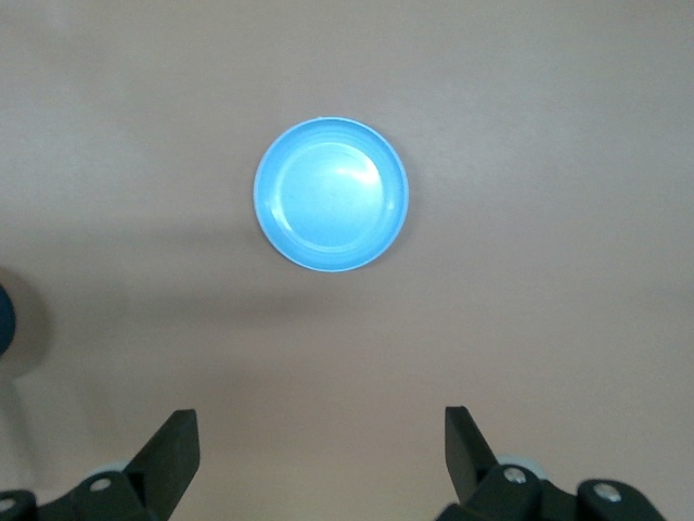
### fingertips to the blue plate at (331, 190), forward component along the gripper's pointing direction only, in cm? Answer in JSON.
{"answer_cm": 40.4}

### From the end effector's own viewpoint, up or down to point at the blue plate at (331, 190)? Answer in JSON.
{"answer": "up"}

